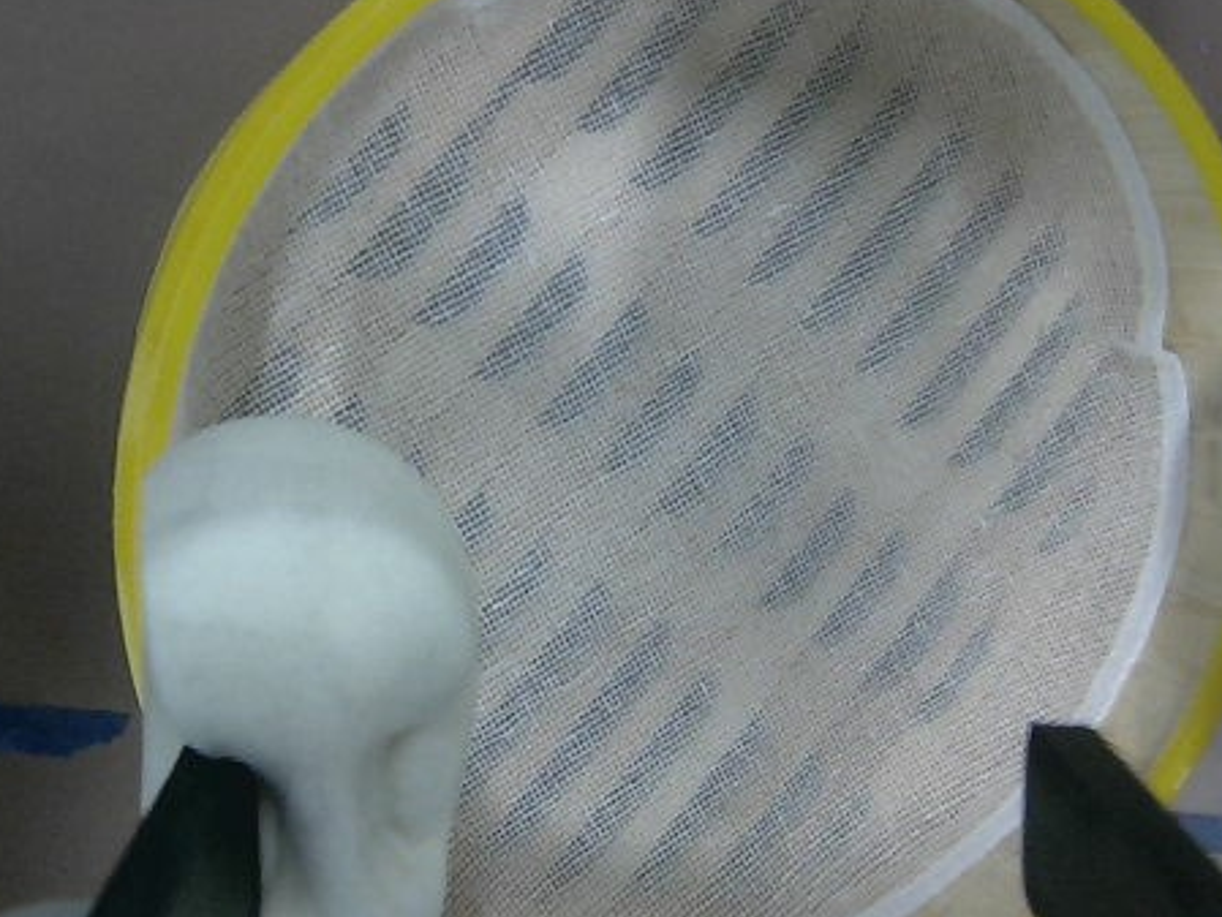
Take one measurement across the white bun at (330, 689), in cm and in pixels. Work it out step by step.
Real size ≈ 4.2 cm
Edge pixels: (151, 689), (477, 689)
Size in the image = 477 − 151 = 326 px
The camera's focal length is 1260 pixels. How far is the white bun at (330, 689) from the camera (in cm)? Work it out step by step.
Distance = focal length × real size / size in the image = 1260 × 4.2 / 326 = 16.2 cm
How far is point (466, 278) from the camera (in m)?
0.24
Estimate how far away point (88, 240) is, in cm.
24.4
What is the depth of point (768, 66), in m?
0.24
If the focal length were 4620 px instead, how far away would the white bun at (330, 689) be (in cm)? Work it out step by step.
Distance = focal length × real size / size in the image = 4620 × 4.2 / 326 = 59.5 cm
